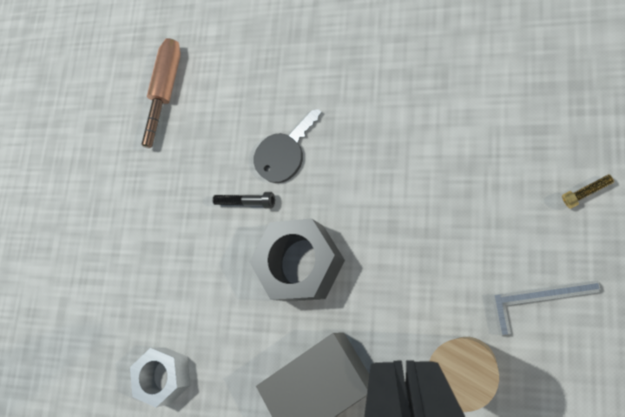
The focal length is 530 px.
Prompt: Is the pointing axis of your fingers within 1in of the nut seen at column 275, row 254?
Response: no

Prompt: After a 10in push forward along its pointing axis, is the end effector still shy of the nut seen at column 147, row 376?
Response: no

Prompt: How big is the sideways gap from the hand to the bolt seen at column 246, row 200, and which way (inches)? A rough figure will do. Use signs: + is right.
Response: -3

